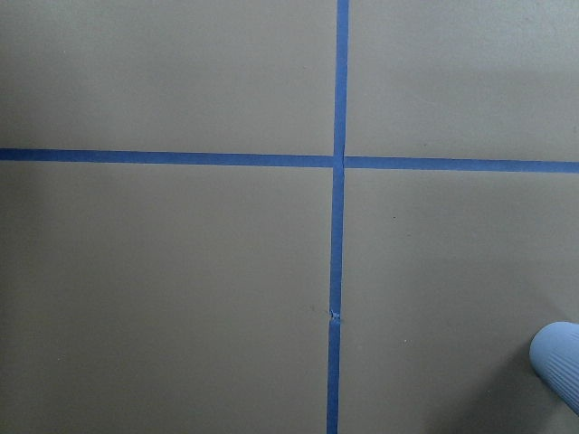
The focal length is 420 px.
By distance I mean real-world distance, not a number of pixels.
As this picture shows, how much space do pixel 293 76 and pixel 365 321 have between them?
220mm

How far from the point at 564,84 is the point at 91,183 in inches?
16.38

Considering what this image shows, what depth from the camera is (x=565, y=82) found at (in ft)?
1.193

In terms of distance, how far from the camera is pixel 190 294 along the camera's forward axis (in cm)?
36.2

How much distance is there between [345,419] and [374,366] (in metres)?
0.053

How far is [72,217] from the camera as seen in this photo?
35.8 cm

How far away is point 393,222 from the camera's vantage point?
365 millimetres

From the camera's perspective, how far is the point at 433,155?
36.3cm

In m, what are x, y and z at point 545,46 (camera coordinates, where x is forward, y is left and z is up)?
(0.362, -0.221, 0.150)

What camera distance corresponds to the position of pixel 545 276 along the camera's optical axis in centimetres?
37.0

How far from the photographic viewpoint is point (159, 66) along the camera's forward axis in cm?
35.5

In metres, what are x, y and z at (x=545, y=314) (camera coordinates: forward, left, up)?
(0.371, -0.226, -0.084)

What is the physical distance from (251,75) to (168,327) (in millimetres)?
227

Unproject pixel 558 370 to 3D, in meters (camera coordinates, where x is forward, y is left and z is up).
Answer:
(0.325, -0.209, -0.117)

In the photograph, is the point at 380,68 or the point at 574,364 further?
the point at 380,68

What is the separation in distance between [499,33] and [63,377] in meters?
0.479

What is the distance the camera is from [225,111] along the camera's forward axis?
35.7 centimetres

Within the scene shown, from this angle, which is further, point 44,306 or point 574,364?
point 44,306

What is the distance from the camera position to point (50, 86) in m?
0.353

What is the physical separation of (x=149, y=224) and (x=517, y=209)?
0.318 m

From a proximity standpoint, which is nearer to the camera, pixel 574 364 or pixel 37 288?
pixel 574 364
